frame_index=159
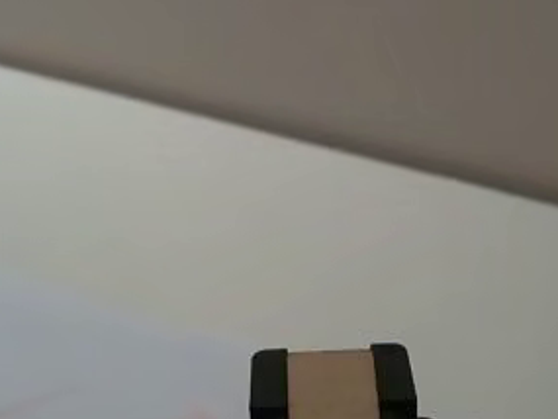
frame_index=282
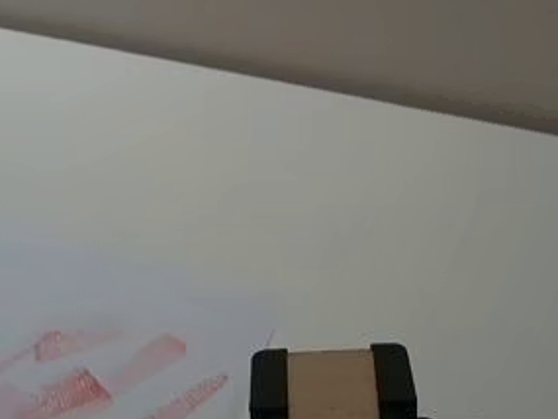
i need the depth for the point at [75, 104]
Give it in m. 0.375m
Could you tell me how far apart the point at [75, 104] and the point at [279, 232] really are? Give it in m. 0.125m
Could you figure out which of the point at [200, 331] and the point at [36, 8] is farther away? the point at [36, 8]
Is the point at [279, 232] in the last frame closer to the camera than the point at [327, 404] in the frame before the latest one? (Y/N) N
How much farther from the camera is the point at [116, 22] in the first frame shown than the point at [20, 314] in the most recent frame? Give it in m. 0.085m
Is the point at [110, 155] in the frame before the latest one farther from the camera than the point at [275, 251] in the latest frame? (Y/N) Y
